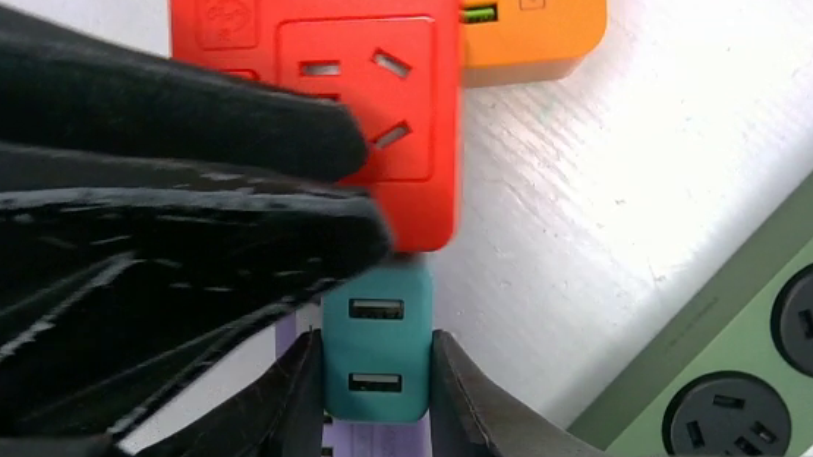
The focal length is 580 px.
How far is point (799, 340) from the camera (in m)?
0.167
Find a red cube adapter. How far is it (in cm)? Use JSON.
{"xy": [352, 22], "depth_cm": 11.0}
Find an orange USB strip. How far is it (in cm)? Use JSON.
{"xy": [535, 12], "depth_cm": 16.1}
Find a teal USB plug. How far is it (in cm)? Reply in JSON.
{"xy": [378, 315], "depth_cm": 13.3}
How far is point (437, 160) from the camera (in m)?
0.112
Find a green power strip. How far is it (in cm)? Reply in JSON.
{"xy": [737, 378], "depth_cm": 17.1}
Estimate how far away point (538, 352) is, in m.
0.207
